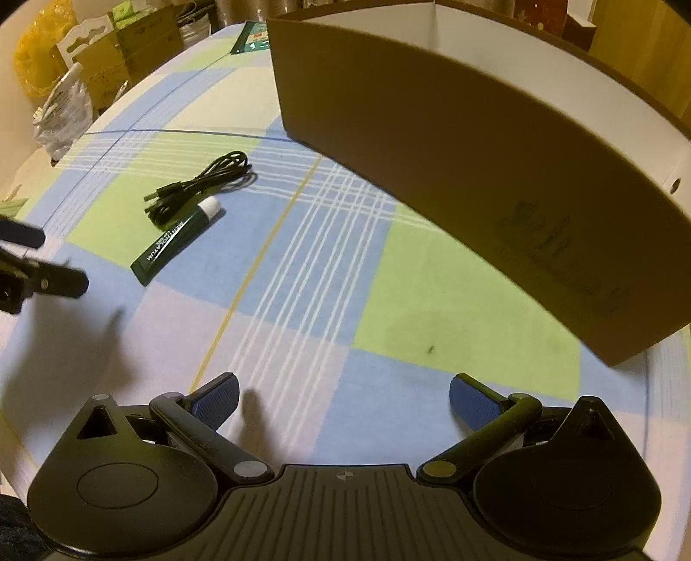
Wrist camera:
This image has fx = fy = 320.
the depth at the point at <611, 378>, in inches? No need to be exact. 6
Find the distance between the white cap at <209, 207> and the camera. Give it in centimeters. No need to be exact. 21
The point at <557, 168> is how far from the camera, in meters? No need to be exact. 0.11
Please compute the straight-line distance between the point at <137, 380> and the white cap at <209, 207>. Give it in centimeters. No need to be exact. 13
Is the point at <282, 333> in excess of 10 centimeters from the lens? Yep
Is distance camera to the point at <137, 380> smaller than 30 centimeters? Yep
